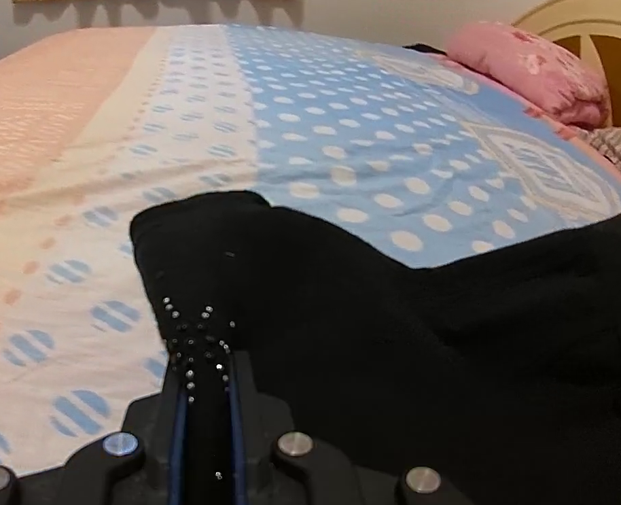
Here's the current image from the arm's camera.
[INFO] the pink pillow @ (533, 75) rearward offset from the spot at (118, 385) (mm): 865
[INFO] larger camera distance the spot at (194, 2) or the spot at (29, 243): spot at (194, 2)
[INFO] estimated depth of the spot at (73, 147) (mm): 402
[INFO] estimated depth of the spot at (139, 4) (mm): 1788
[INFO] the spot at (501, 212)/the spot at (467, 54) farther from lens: spot at (467, 54)
